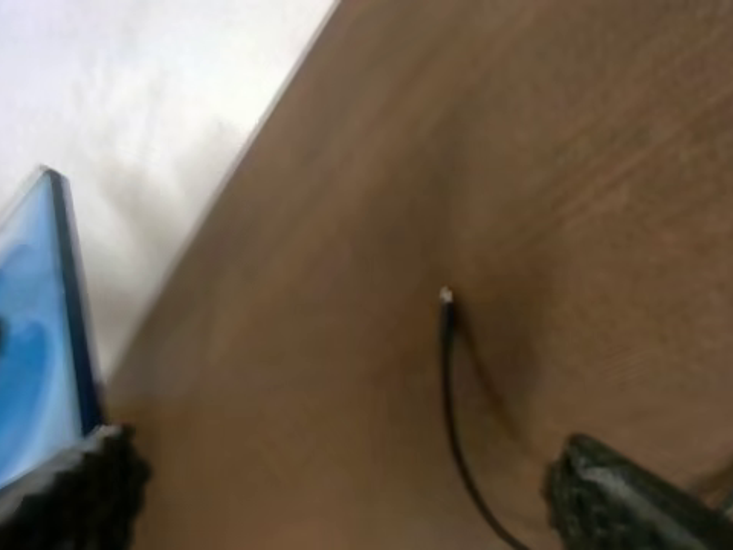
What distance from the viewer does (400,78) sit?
0.318 meters

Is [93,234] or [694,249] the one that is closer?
[694,249]

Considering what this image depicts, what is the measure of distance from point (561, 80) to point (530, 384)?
14.6cm

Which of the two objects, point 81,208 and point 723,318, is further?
point 81,208

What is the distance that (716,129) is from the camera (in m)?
0.189

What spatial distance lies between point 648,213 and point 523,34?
0.372ft

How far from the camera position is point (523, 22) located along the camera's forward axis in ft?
0.828

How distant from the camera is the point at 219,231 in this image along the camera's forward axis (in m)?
0.513

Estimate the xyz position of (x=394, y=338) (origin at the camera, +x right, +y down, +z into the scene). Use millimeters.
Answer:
(17, 40, 313)

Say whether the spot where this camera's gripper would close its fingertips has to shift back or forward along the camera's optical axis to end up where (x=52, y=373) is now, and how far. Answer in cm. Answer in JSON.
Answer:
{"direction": "forward", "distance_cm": 7.1}

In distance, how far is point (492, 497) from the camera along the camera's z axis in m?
0.256

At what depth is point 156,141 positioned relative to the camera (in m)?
0.428

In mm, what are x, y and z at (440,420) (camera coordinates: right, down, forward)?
(42, 83, 283)

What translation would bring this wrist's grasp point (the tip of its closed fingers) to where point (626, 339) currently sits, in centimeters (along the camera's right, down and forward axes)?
(11.2, -0.7, 11.5)

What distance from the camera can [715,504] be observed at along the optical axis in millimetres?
185

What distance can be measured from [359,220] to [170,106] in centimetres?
19.5

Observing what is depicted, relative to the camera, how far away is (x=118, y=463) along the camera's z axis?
0.084 metres

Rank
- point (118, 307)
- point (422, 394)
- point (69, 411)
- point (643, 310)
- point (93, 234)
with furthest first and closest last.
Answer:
point (118, 307) → point (93, 234) → point (422, 394) → point (643, 310) → point (69, 411)

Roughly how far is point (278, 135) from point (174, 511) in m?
0.457

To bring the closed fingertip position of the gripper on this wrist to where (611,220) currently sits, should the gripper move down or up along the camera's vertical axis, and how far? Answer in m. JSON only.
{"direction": "up", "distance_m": 0.058}

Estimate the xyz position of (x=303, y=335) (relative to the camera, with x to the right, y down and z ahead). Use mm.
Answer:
(-50, 47, 391)

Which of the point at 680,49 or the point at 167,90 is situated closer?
the point at 680,49

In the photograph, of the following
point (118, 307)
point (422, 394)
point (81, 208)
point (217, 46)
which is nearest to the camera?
point (422, 394)

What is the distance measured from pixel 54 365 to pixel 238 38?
11.50 inches

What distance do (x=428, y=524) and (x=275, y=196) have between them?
0.920ft

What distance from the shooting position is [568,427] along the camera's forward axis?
0.227 metres

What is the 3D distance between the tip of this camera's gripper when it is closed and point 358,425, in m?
0.252
